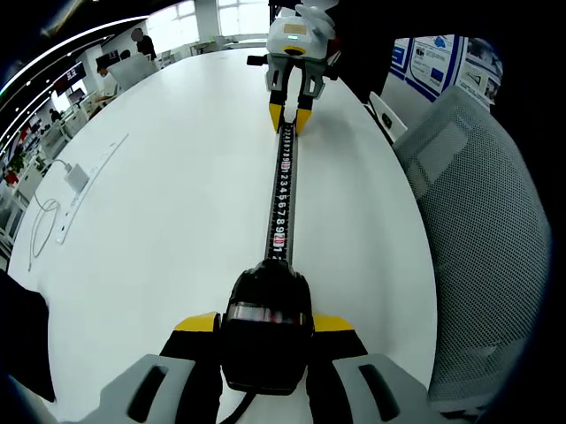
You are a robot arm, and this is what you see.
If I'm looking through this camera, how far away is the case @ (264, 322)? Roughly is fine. Maybe 7 centimetres.
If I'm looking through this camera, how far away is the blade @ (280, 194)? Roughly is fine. Maybe 21 centimetres.
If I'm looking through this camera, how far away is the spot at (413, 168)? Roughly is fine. Maybe 26 centimetres.
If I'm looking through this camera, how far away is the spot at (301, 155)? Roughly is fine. Maybe 25 centimetres.
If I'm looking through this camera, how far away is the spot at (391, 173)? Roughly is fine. Maybe 24 centimetres.
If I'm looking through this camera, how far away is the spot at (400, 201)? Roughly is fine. Maybe 21 centimetres.
